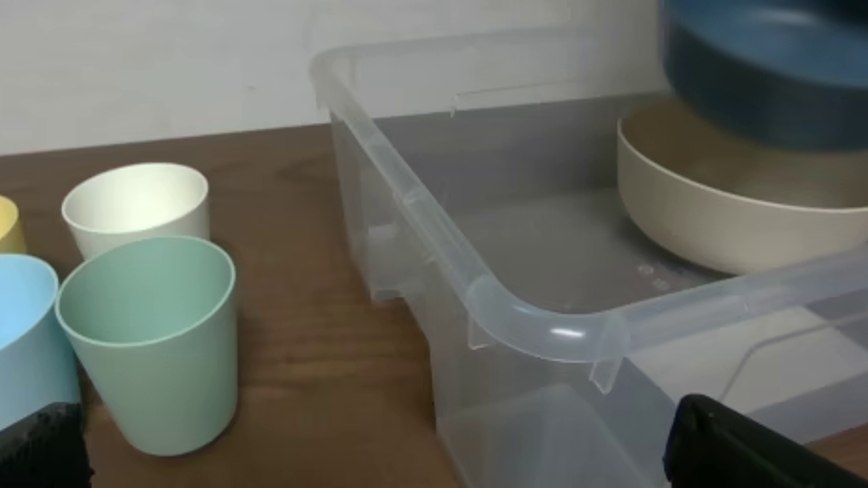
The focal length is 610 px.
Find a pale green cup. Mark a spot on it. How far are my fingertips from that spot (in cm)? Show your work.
Where the fingertips would meet: at (358, 431), depth ≈ 9.5 cm
Pale green cup: at (146, 298), depth ≈ 30.8 cm
Ahead = object depth − fingertip depth = 30.8 − 9.5 = 21.3 cm
Right of the fingertips ≈ -11.0 cm
Down from the fingertips ≈ 0.8 cm
Distance = √(ahead² + right² + down²) = √(21.3² + (-11.0)² + 0.8²) = 24.0 cm
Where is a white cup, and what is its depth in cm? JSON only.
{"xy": [143, 202], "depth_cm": 36.5}
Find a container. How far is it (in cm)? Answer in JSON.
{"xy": [578, 328], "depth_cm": 16.3}
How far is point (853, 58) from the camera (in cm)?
31.6
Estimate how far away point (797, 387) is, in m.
0.236
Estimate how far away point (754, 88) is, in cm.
26.8
